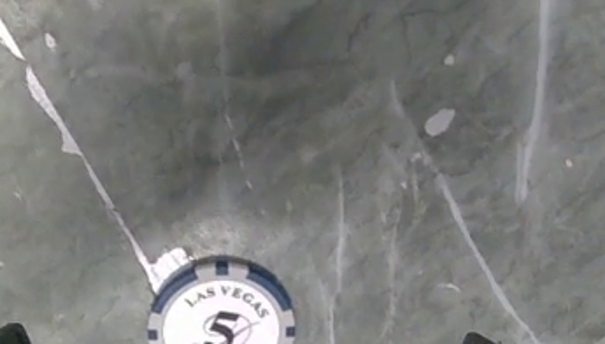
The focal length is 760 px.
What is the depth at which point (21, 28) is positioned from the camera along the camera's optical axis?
0.178 m

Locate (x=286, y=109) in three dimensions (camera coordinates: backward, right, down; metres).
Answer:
(-0.191, -0.004, -0.015)

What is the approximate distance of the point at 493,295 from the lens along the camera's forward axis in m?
0.213

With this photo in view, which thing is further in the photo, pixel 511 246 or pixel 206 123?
pixel 511 246

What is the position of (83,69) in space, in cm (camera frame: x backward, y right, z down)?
(-18.2, -5.2, -2.4)

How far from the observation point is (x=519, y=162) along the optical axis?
20.2 cm

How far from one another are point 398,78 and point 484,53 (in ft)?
0.072

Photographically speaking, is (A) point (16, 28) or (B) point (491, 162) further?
(B) point (491, 162)

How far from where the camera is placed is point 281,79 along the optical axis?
7.42 inches

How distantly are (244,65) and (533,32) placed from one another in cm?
7.2

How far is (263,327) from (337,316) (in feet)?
0.069

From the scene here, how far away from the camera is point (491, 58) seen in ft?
0.635

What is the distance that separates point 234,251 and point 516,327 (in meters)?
0.085

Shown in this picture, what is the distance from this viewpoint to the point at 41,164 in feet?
0.614

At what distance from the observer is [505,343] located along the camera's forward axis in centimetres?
21.9

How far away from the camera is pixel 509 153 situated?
0.201 m

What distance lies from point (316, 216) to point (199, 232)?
3.1cm

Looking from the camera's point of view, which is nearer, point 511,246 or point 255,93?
point 255,93

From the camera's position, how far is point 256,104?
189mm

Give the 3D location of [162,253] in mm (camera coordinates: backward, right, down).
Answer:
(-198, -37, 22)
